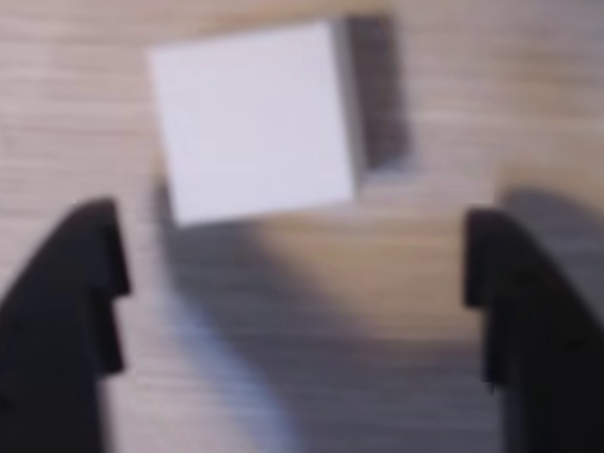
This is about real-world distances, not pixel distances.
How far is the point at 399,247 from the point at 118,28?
0.246 feet

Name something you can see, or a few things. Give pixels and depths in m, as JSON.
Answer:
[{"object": "lone cube", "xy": [254, 120], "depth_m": 0.118}]

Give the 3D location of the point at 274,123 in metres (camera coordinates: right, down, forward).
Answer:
(-0.005, -0.019, 0.118)

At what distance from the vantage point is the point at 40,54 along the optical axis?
0.466 ft

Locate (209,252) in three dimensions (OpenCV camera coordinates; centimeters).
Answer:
(-2.0, 0.6, 14.5)

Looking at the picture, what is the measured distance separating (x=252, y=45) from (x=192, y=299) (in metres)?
0.059

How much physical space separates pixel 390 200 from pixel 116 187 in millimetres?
59

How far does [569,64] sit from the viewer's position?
12.7 centimetres

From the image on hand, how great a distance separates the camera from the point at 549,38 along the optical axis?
0.126 meters

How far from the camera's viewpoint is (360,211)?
138 mm

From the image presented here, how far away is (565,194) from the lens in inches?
5.17

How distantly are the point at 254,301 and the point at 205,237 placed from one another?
0.057ft

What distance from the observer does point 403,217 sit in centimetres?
13.7

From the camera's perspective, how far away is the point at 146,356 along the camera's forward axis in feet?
0.489

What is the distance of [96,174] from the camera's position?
0.145 m
